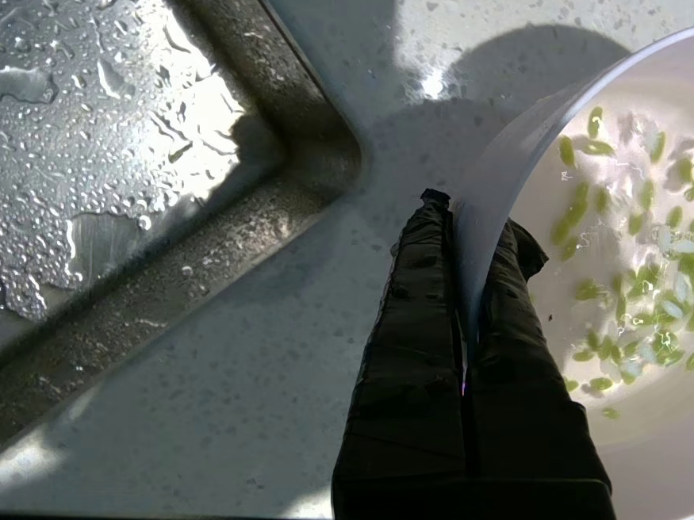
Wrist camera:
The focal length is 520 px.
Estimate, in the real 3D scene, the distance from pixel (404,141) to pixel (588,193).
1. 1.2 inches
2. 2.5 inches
2
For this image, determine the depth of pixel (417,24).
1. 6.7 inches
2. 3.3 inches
1
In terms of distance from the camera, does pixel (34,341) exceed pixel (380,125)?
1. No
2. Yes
2
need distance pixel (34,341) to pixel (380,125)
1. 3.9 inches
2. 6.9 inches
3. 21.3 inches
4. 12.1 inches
4
